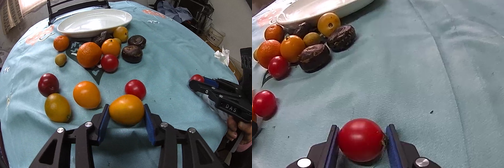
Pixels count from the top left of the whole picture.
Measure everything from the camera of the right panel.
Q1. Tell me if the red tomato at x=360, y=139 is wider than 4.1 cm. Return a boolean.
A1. false

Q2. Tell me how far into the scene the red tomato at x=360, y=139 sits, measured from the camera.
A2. I'd estimate 10.2 cm.

